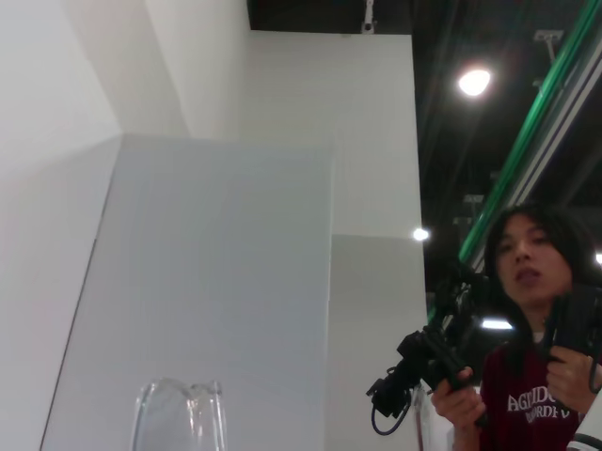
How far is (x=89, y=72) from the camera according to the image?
3.130ft

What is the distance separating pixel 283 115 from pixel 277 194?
1522mm

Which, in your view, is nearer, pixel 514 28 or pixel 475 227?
pixel 514 28

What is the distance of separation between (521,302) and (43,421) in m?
0.863

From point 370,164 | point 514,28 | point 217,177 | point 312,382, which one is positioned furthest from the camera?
point 514,28

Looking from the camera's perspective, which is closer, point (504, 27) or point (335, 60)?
point (335, 60)

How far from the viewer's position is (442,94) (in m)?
4.155

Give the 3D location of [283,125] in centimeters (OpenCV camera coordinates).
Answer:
(-4.7, -43.8, 244.2)

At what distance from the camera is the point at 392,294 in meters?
2.019

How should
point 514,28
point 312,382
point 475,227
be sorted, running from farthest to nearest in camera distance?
1. point 475,227
2. point 514,28
3. point 312,382

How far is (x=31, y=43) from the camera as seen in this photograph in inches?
30.19

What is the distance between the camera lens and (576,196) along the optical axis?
3919 mm

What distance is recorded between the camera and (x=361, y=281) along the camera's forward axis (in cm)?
204.0

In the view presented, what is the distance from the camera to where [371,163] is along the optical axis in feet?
7.727

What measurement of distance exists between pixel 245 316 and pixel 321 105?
70.57 inches

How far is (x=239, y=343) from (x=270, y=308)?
0.074 meters

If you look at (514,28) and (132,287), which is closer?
(132,287)

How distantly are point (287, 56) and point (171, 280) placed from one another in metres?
1.995

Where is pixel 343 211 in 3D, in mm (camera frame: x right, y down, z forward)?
(189, -62, 2202)

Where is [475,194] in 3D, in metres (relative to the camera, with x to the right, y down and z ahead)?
(1.550, -0.283, 4.935)

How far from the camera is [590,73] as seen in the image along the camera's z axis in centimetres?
290.3

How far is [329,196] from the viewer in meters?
1.026

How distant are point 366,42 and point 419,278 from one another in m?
1.308
